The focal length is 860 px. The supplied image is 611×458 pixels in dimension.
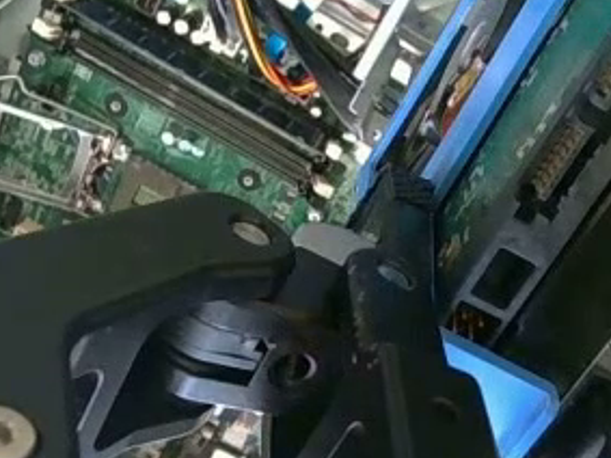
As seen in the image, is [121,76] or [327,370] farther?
[121,76]

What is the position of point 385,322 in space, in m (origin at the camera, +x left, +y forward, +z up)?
(-0.010, 0.110, -0.012)

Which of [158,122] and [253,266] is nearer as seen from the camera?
[253,266]

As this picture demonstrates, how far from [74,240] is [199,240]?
16 mm

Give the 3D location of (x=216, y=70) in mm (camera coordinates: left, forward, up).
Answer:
(40, 421, 74)

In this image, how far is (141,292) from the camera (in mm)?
96

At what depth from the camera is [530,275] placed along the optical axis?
121 millimetres

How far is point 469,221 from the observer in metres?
0.136

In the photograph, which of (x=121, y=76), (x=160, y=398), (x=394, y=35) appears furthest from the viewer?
(x=121, y=76)

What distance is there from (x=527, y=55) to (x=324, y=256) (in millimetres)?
50

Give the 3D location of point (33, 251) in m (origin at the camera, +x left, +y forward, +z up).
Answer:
(0.029, 0.096, -0.003)

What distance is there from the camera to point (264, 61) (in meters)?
0.385

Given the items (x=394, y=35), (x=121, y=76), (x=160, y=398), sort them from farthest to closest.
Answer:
(x=121, y=76), (x=394, y=35), (x=160, y=398)

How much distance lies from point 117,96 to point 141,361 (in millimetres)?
358

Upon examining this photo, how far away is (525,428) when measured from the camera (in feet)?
0.414

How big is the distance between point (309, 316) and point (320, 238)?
16 mm

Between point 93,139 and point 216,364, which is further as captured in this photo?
point 93,139

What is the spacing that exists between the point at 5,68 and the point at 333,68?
194 millimetres

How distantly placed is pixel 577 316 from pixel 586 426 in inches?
0.69

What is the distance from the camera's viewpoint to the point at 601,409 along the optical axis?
0.123 metres

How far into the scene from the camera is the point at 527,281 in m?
0.121

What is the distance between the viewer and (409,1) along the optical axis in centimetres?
27.6

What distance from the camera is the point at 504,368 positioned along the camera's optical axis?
4.72 inches
